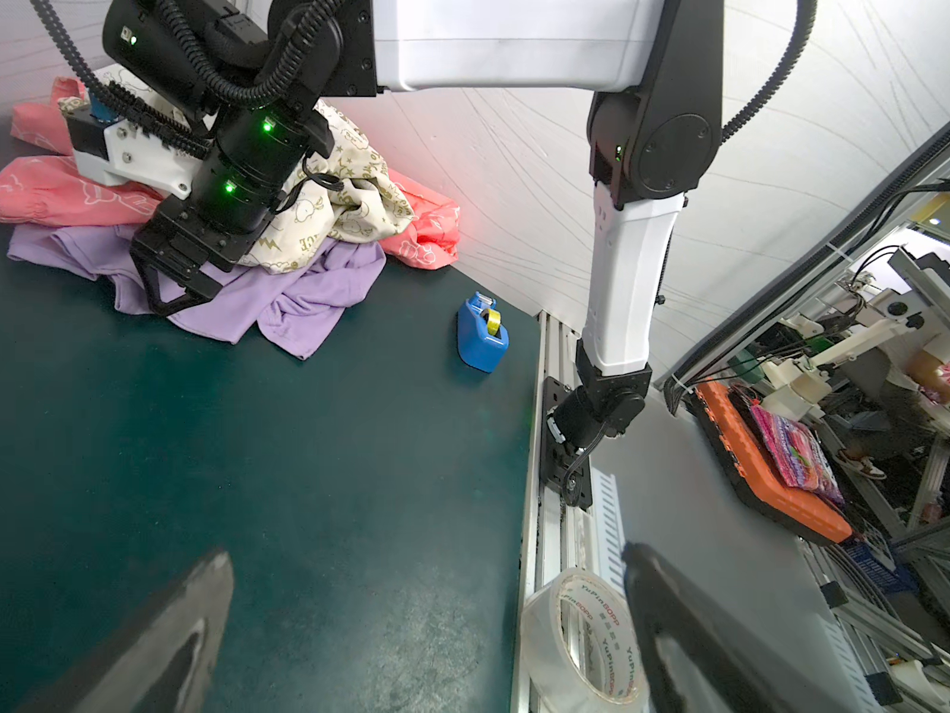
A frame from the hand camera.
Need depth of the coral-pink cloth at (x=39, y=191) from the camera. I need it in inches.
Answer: 14.2 in
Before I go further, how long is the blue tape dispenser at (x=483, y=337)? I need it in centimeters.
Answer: 12.2 cm
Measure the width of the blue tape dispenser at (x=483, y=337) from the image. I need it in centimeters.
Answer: 7.4 cm
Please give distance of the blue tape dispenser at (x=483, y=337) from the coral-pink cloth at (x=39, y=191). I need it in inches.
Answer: 19.3 in
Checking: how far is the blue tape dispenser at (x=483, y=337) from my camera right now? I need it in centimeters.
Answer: 56.6 cm
